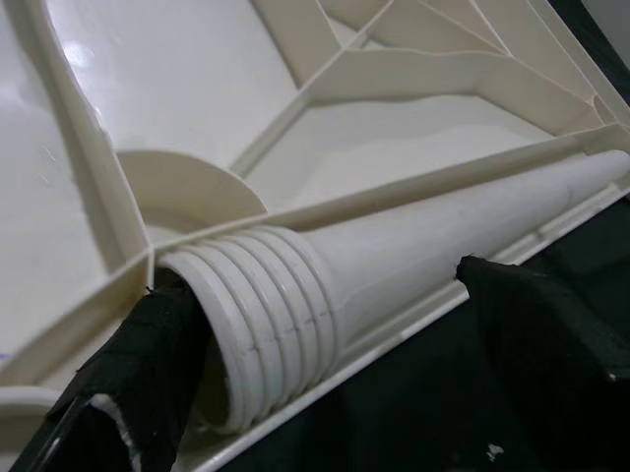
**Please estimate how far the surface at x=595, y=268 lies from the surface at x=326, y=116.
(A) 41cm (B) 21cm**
(B) 21cm

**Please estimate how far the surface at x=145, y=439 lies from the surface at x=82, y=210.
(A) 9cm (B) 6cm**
(A) 9cm

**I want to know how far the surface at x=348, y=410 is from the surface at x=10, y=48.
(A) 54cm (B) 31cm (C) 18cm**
(C) 18cm

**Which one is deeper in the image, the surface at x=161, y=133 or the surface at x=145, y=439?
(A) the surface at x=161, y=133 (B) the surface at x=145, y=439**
(A) the surface at x=161, y=133

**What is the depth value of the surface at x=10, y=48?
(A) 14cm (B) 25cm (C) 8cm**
(A) 14cm

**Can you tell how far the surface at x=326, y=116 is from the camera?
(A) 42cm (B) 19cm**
(B) 19cm

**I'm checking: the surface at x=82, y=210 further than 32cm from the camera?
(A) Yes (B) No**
(B) No

